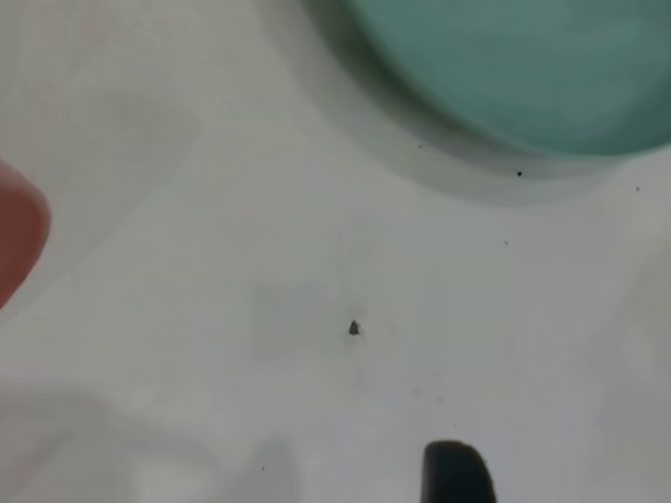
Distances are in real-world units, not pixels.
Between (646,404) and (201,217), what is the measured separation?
18.6cm

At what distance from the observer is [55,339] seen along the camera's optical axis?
270 mm

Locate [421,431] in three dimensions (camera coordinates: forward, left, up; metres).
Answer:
(0.313, -0.029, -0.062)

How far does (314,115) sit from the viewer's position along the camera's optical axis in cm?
32.0

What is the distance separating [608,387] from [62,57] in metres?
0.226

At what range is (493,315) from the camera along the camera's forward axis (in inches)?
13.17

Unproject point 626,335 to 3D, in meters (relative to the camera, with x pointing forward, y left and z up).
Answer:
(0.357, -0.112, -0.032)

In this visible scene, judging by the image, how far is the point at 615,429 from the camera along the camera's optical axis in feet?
1.139

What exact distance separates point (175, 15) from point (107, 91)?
36 mm

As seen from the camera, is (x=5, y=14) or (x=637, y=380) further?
(x=637, y=380)

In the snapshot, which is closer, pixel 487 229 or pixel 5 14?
pixel 5 14

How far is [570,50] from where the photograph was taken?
14.38 inches

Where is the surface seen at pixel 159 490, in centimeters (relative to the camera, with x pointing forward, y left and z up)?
(27.4, 5.3, -7.2)

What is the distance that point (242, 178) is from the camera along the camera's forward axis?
1.000 feet

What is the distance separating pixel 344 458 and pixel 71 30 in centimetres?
16.1

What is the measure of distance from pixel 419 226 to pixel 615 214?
0.088 metres

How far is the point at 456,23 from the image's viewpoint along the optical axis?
1.138ft

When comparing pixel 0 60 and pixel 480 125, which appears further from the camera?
pixel 480 125

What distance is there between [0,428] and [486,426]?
162mm

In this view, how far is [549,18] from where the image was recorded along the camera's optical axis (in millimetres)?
365

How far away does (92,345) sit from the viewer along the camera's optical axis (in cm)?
27.4
